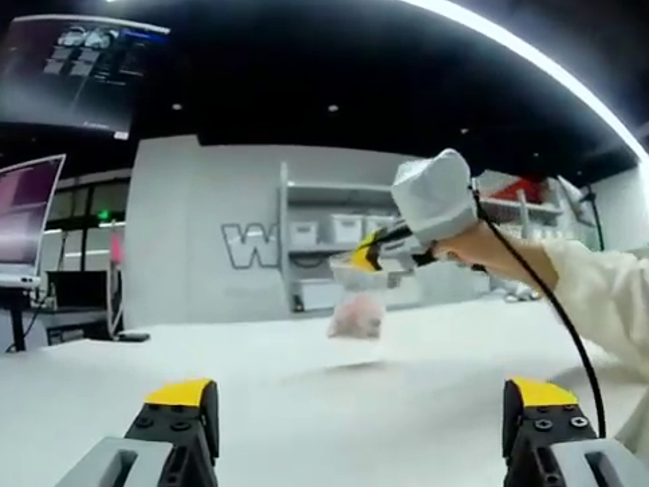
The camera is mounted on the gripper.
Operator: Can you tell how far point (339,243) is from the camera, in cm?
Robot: 247.1
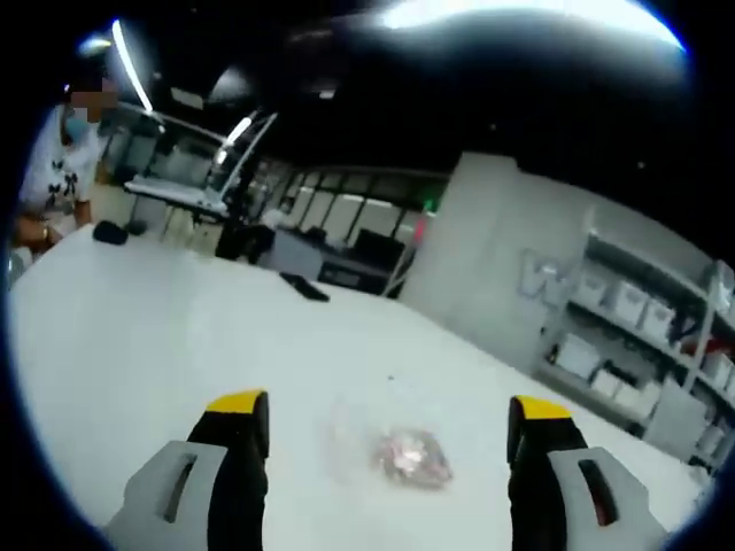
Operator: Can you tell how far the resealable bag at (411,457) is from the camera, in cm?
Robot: 20.4
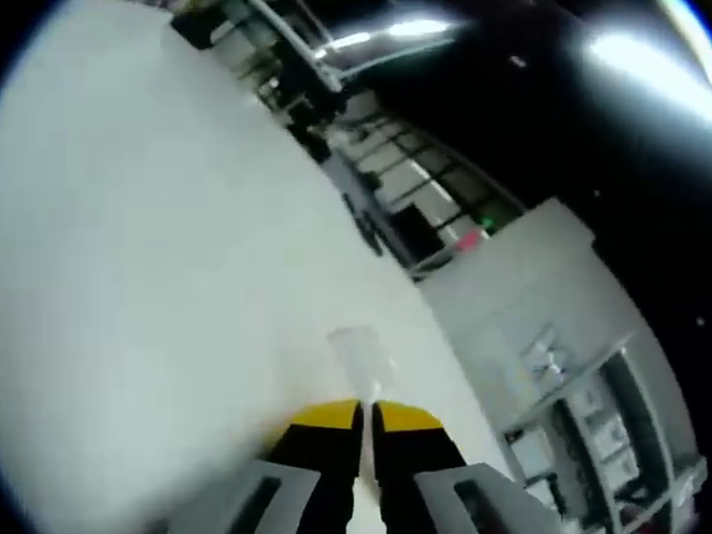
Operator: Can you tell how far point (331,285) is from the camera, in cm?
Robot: 22.7
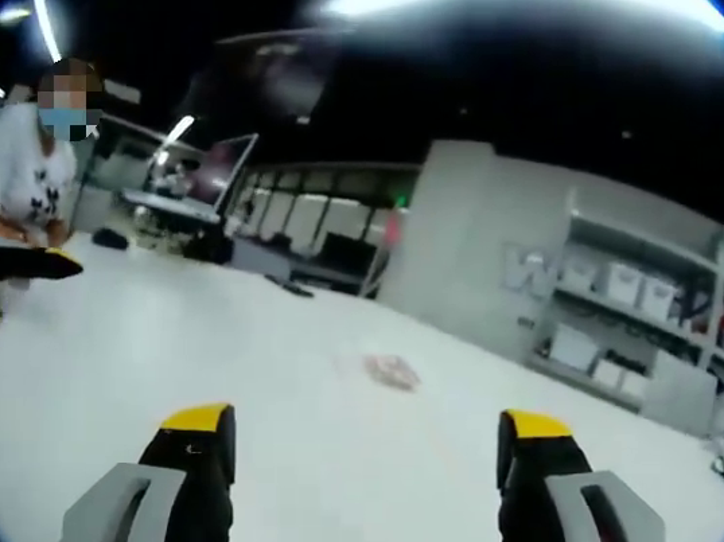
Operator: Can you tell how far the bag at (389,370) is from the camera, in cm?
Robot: 38.9
